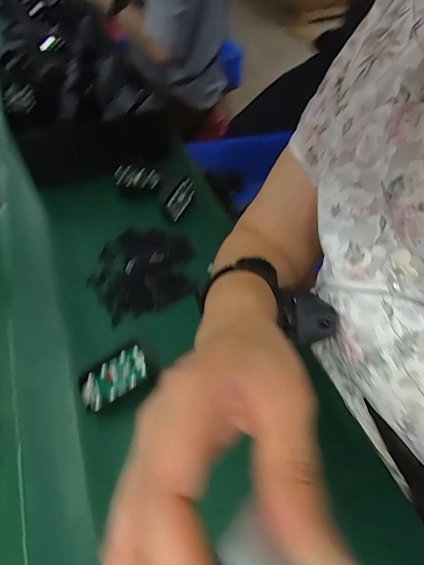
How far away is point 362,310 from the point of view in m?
0.233

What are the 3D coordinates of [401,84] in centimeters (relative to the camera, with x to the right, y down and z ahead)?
(10.1, -10.5, 18.9)

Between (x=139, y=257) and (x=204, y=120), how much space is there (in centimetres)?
73.2

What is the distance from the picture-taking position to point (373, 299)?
0.230 metres

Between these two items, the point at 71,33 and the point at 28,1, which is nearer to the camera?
the point at 71,33

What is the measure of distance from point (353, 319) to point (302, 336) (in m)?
0.035

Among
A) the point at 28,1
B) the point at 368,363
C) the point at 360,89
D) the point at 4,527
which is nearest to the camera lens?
the point at 360,89

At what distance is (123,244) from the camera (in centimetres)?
47.4

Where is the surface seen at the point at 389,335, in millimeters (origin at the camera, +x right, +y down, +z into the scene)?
(115, 34, 230)

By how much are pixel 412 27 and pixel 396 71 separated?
0.073ft

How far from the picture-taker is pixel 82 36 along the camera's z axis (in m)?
0.765

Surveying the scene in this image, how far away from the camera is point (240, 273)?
25.6 cm

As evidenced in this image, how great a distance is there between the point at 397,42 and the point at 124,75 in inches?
20.38

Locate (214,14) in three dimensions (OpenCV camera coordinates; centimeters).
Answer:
(0.6, -63.1, 83.8)

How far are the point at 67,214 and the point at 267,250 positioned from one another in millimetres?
362

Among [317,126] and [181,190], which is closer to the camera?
[317,126]

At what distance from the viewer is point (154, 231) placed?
1.607ft

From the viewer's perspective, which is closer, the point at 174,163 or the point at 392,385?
the point at 392,385

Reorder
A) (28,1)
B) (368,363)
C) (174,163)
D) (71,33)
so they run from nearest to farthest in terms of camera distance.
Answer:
(368,363), (174,163), (71,33), (28,1)

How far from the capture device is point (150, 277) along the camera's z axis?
440 mm

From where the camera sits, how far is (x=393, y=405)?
227 millimetres

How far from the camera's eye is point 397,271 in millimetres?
217

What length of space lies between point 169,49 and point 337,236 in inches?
30.37
